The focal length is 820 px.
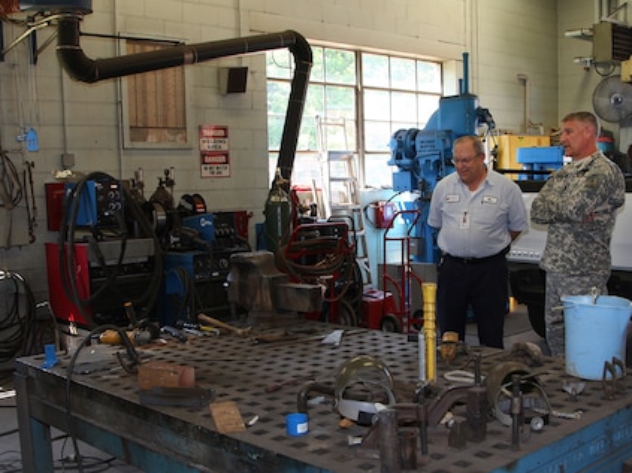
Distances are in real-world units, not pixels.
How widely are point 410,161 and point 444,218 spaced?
10.5 feet

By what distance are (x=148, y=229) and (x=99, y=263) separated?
1.31 ft

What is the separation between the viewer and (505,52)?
967cm

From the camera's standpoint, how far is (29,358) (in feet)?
9.86

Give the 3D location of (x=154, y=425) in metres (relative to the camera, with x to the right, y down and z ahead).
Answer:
(-0.45, 0.53, 2.27)

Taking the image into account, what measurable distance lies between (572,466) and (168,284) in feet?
13.9

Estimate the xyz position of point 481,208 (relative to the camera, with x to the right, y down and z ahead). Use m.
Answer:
(0.87, -0.15, 4.28)

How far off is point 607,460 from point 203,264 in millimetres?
4096

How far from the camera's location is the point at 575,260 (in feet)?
12.5

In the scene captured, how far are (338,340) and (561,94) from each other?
829 cm

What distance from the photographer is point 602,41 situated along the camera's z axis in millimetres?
8580

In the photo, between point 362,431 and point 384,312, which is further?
point 384,312

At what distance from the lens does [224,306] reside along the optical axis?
6.03 meters

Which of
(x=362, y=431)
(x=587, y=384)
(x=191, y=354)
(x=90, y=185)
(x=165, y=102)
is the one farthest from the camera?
(x=165, y=102)

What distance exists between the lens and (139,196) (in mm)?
5927

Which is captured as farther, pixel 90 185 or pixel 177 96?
pixel 177 96

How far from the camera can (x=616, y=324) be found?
235cm

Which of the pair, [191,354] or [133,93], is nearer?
[191,354]

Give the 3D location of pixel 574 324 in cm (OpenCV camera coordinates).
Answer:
(77, 26, 243)

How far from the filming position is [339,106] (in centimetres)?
826

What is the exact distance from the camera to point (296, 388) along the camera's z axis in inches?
96.4

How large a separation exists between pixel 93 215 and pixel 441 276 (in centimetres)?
240

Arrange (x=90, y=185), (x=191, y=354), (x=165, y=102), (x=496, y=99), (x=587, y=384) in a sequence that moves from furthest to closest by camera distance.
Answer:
(x=496, y=99) > (x=165, y=102) > (x=90, y=185) > (x=191, y=354) > (x=587, y=384)
